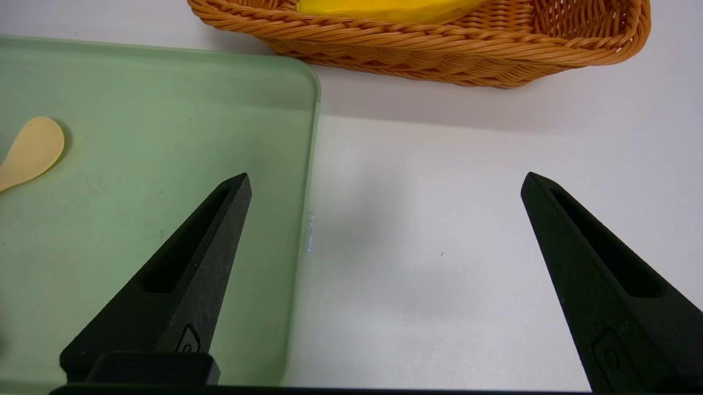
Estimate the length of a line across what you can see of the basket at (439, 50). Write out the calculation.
True size ≈ 25.5 cm
Edges: (265, 44), (645, 44)
Size in pixels = 645 − 265 = 380 px
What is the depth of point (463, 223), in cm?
27.5
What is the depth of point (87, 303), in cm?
25.3
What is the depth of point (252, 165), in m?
0.283
